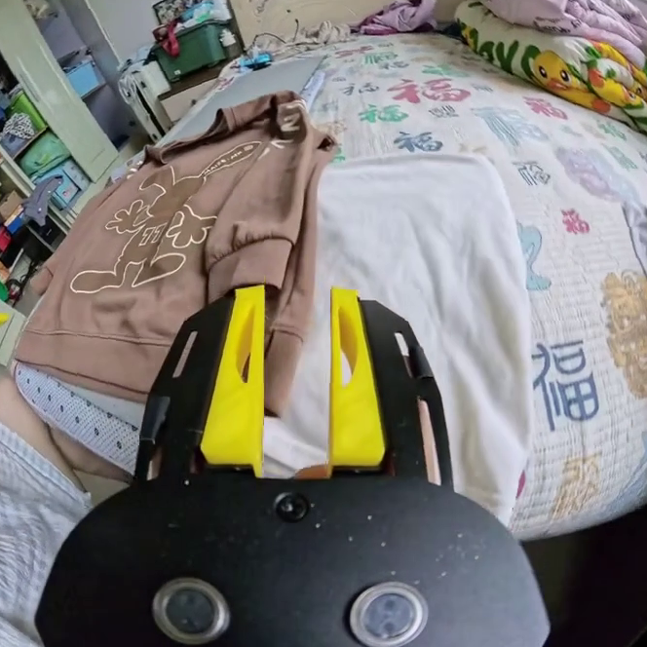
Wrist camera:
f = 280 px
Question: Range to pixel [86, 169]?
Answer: 1705 mm

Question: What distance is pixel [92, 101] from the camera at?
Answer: 1559 mm

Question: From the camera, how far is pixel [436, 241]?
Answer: 267 mm

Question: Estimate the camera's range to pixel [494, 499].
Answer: 176 mm

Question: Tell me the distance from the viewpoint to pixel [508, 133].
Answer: 442 mm

